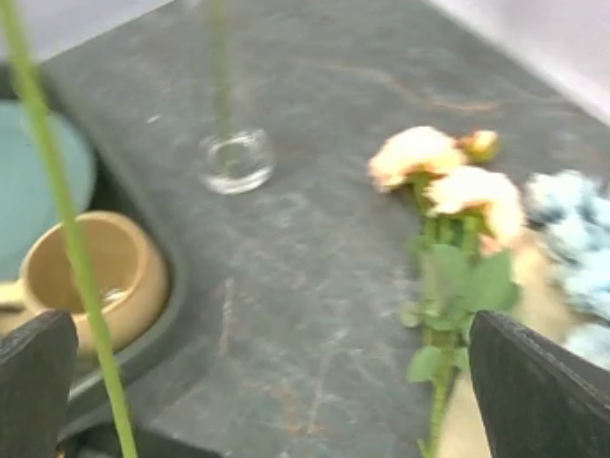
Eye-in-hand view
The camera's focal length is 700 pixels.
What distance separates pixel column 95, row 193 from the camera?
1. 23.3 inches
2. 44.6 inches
1
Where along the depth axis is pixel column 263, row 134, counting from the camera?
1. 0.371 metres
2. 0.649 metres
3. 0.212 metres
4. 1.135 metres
2
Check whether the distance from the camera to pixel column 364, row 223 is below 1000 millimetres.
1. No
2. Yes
2
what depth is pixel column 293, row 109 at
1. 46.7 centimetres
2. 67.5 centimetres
2
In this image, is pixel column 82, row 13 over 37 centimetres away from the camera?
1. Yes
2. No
1
